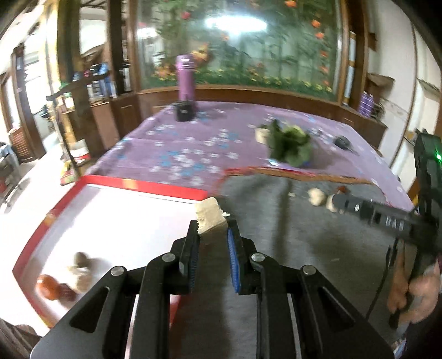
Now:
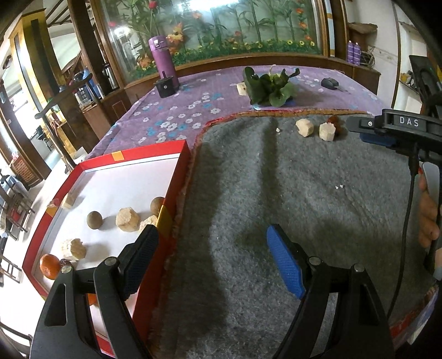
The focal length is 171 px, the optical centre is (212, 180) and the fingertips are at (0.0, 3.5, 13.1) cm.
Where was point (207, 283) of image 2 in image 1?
[215, 333]
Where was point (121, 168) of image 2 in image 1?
[132, 196]
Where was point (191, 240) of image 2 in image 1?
[205, 296]
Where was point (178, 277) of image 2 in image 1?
[190, 327]
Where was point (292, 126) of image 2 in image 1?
[304, 192]
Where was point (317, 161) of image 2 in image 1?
[321, 233]
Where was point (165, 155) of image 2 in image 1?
[182, 198]
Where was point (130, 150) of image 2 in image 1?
[146, 182]
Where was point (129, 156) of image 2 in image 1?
[143, 188]
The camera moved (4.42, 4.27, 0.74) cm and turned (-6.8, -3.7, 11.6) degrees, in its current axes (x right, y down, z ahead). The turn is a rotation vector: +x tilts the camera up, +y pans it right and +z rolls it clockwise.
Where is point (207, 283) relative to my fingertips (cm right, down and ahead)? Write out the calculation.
Same point in image 1: (215, 333)
Lens distortion: too large to triangulate
Depth ≈ 12.0 cm
Right of the camera ≈ -0.4 cm
Down from the camera ≈ 8.3 cm
Offset = (right, down, depth) - fingertips = (-0.4, 8.3, 12.0) - (0.0, 3.5, 13.1) = (-0.4, 4.8, -1.1) cm
Between the fingers? no
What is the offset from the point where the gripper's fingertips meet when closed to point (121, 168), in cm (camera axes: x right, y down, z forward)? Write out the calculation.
Same point in image 1: (132, 196)
Lens distortion: too large to triangulate
Depth ≈ 26.6 cm
Right of the camera ≈ -15.8 cm
Down from the camera ≈ -2.2 cm
Offset = (right, down, depth) - fingertips = (-15.8, -2.2, 26.6) - (0.0, 3.5, 13.1) = (-15.8, -5.7, 13.5) cm
Between the fingers? no
